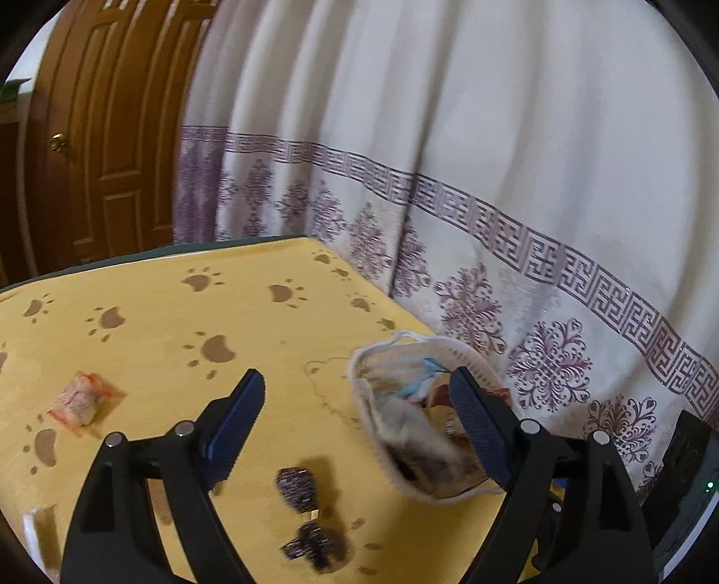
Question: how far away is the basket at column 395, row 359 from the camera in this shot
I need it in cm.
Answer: 27.9

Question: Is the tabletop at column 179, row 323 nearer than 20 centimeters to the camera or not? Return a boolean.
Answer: False

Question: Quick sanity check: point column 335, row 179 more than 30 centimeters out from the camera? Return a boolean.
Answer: True

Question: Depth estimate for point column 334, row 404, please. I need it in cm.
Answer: 27.4

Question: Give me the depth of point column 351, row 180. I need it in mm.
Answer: 482

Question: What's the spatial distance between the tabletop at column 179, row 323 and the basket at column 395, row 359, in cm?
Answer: 26.3

